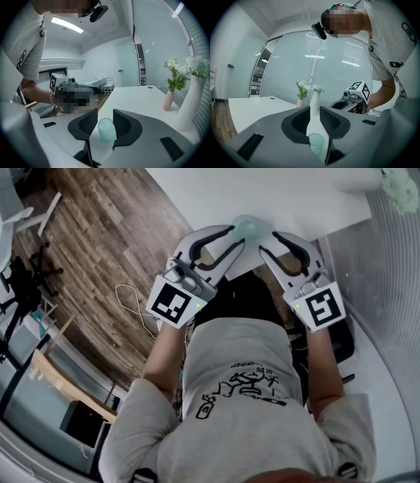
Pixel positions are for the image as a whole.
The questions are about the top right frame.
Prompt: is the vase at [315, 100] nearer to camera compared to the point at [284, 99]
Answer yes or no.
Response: Yes.

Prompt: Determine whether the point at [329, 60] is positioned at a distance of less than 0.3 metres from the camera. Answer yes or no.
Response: No.

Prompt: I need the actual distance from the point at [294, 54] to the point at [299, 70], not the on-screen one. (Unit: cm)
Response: About 36 centimetres.

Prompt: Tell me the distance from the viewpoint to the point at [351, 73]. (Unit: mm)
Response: About 638 millimetres.

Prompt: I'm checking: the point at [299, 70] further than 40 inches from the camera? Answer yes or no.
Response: No.

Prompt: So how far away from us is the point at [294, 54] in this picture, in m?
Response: About 0.77 metres.

